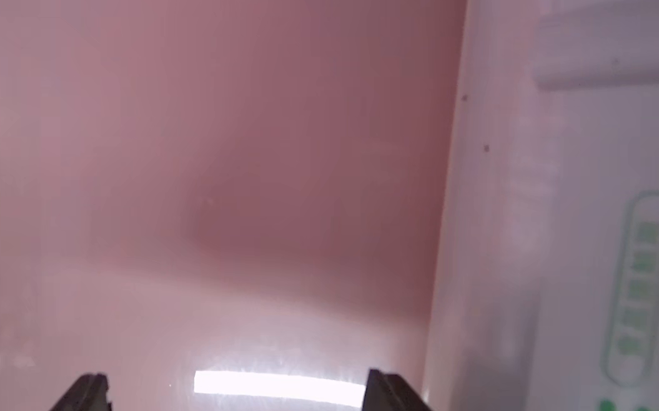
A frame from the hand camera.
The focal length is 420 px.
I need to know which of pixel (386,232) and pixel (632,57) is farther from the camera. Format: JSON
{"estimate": "pixel (386,232)"}

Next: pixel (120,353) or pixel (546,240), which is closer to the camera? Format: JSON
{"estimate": "pixel (546,240)"}

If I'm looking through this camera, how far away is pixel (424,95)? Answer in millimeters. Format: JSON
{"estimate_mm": 130}

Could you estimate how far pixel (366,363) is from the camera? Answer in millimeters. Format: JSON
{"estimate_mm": 145}

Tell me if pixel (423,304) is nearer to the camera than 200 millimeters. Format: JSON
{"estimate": true}

